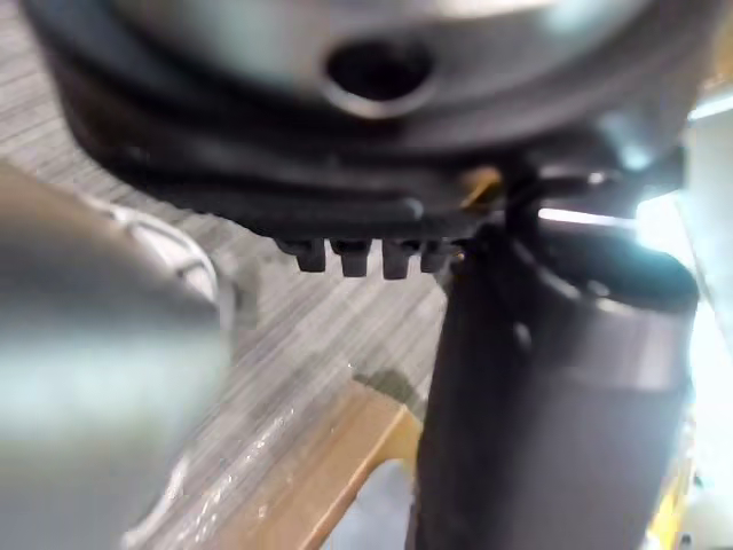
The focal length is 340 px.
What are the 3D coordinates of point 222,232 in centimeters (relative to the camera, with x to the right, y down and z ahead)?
(-26.1, -9.9, 56.8)

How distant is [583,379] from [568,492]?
19mm

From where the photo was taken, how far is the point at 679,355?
46 mm

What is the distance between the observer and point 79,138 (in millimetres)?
50

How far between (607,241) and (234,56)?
5.8cm

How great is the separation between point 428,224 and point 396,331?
0.713 metres

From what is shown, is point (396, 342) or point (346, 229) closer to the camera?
point (346, 229)

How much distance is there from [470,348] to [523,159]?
0.031 metres

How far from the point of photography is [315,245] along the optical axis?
106mm

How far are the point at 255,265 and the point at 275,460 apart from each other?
1.153 feet

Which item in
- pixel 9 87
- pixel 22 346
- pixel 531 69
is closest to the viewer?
pixel 531 69

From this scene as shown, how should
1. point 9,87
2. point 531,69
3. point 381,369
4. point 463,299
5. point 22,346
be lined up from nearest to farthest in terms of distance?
point 531,69 < point 463,299 < point 22,346 < point 9,87 < point 381,369

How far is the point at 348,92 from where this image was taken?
0.142ft

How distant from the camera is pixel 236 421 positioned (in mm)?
602

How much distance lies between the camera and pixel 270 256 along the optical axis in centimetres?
61.1

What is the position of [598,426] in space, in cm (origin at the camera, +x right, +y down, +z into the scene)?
(3.1, 1.9, 4.8)

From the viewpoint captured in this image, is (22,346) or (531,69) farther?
(22,346)

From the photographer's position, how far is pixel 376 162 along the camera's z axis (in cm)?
4.9

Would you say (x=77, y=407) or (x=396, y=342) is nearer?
(x=77, y=407)

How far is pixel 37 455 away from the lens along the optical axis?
0.320ft

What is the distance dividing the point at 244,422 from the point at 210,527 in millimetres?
177

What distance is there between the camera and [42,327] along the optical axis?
10.1 centimetres

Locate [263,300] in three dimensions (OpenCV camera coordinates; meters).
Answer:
(-0.208, 0.016, 0.610)
